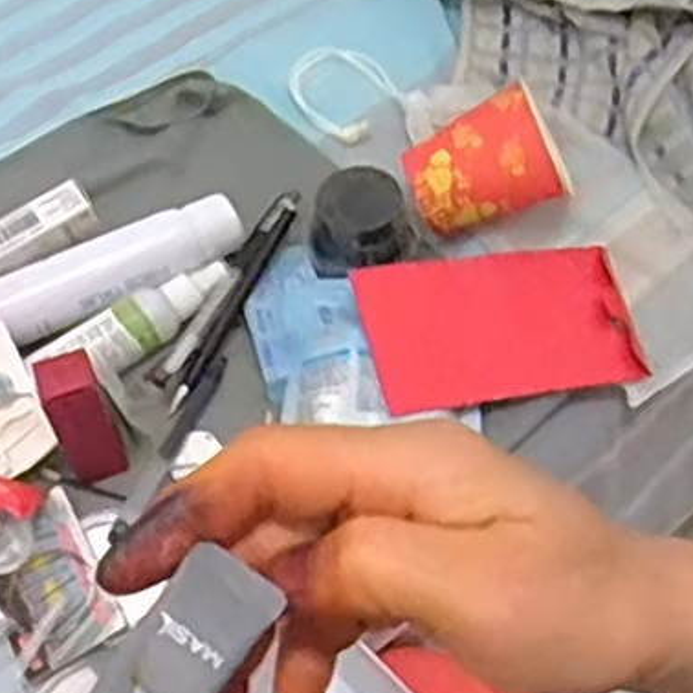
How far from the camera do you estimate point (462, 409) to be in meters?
0.591

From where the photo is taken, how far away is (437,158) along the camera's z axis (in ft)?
2.063

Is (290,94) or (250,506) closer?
(250,506)

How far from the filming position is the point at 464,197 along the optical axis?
2.074 feet

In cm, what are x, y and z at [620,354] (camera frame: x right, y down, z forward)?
(15.5, 0.5, 61.9)

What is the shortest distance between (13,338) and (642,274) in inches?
14.17

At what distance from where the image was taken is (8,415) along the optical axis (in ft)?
1.922

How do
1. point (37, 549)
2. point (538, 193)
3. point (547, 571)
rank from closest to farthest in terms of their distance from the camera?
point (547, 571) < point (37, 549) < point (538, 193)

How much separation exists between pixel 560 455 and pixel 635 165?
0.633 ft

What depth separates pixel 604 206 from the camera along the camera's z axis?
0.665 meters

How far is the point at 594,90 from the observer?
2.380ft

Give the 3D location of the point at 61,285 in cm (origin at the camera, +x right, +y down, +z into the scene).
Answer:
(-15.6, -3.3, 62.2)

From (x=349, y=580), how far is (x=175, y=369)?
0.381 metres

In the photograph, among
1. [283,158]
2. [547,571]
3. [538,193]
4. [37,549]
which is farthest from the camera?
[283,158]

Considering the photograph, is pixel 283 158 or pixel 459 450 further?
pixel 283 158

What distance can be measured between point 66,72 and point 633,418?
433 mm

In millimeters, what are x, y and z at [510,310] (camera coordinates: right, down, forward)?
(91, -20, 613)

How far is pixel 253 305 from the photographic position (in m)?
0.635

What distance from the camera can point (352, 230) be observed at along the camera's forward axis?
61.4 centimetres

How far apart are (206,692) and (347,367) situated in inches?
13.88

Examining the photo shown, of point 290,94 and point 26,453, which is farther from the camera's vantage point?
point 290,94

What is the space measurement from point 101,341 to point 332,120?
22.0 cm

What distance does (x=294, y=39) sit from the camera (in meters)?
0.777
